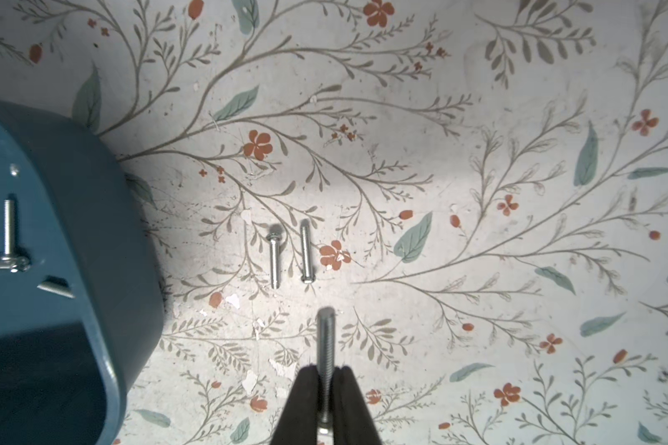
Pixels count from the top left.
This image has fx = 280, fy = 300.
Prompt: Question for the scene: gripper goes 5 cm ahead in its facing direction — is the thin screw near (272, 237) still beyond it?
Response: Yes.

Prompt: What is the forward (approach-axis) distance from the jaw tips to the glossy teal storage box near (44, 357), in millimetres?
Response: 61 mm.

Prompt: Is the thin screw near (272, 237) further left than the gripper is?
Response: Yes.

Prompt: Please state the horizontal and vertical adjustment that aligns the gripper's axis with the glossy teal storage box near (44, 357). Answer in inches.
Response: Left: 7.3 in, down: 2.6 in.

